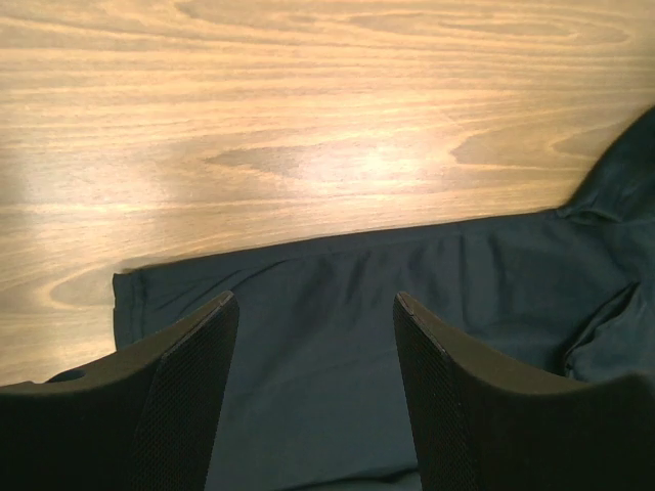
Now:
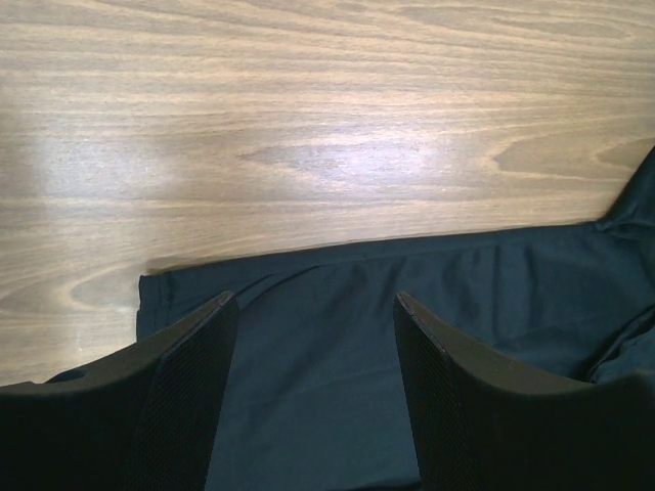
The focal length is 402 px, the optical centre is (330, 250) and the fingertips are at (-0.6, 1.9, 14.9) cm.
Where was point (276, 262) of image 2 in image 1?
[246, 258]
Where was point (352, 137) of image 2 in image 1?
[310, 138]
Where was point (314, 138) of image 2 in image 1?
[274, 140]
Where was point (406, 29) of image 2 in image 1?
[356, 36]
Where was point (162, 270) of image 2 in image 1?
[136, 269]
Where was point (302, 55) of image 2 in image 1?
[258, 65]
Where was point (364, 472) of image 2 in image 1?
[348, 462]
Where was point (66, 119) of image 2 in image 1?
[39, 132]
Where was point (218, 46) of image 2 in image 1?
[178, 60]
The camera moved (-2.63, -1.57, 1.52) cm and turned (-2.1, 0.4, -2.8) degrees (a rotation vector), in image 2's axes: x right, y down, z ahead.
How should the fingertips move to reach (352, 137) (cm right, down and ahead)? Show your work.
In image 1: (310, 138)
Lens distortion: small
Without the rotation = (310, 138) rotated by (2.1, -0.4, 2.8) degrees = (313, 121)
Disparity in x = 313 - 352 = -39 px
Pixels from centre = 313 - 330 = -17 px
Depth = (focal length × move right - pixels from centre × move ahead) / disparity = (402 × (-2.63) - (-17) × 1.52) / (-39) = (-1057.26 - (-25.84)) / (-39) = -1031.42 / (-39) = 26.4 cm
Right of the camera = (x - centre x) × depth / focal length = (352 - 330) × 26.4 / 402 = 1.4 cm
Down from the camera = (y - centre y) × depth / focal length = (137 - 250) × 26.4 / 402 = -7.4 cm
From the fingertips = (right, down, depth) - fingertips = (1.4, -7.4, 26.4) - (-0.6, 1.9, 14.9) = (2.0, -9.3, 11.5) cm
Between the fingers? no
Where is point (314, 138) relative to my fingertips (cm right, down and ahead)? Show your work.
In image 1: (274, 140)
Lens distortion: small
Without the rotation = (274, 140) rotated by (2.1, -0.4, 2.8) degrees = (276, 121)
Disparity in x = 276 - 314 = -38 px
Pixels from centre = 276 - 330 = -54 px
Depth = (focal length × move right - pixels from centre × move ahead) / disparity = (402 × (-2.63) - (-54) × 1.52) / (-38) = (-1057.26 - (-82.08)) / (-38) = -975.18 / (-38) = 25.7 cm
Right of the camera = (x - centre x) × depth / focal length = (314 - 330) × 25.7 / 402 = -1.0 cm
Down from the camera = (y - centre y) × depth / focal length = (138 - 250) × 25.7 / 402 = -7.2 cm
From the fingertips = (right, down, depth) - fingertips = (-1.0, -7.2, 25.7) - (-0.6, 1.9, 14.9) = (-0.4, -9.1, 10.8) cm
Between the fingers? no
